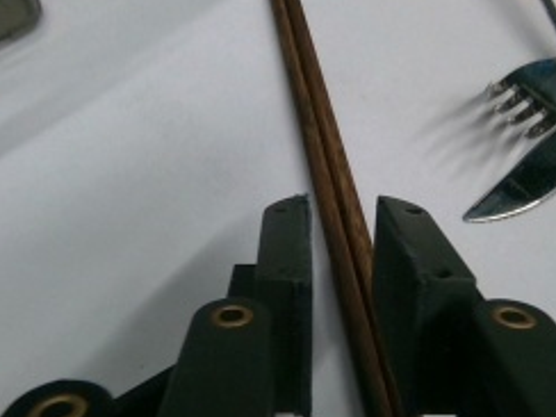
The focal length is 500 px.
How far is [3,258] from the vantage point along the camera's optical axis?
0.398 feet

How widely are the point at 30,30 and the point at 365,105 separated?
0.107 m

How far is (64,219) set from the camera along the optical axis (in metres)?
0.128

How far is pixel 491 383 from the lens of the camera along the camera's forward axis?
61mm

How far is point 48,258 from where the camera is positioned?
12.3 centimetres

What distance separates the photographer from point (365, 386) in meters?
0.119

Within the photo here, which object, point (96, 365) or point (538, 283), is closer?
point (96, 365)

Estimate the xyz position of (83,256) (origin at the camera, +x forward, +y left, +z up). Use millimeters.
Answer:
(124, 48, -12)

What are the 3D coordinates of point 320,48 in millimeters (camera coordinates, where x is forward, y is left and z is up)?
(169, -15, 55)

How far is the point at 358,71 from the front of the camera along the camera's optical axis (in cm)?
16.7

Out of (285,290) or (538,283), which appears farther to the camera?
(538,283)

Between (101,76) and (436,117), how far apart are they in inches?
4.21

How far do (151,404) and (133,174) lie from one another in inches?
3.26

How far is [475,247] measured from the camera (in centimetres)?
14.2

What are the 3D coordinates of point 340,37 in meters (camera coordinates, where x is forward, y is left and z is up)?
(0.173, -0.022, 0.060)

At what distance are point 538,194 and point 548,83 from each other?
1.89 inches

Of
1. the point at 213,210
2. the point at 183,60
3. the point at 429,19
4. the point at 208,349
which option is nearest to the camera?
the point at 208,349

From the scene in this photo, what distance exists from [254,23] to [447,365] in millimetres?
134

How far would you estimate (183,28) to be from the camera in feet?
0.540

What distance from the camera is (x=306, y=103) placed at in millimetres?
155

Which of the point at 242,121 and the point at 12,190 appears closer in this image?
the point at 12,190

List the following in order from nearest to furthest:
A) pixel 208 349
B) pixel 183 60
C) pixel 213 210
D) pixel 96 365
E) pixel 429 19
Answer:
1. pixel 208 349
2. pixel 96 365
3. pixel 213 210
4. pixel 183 60
5. pixel 429 19
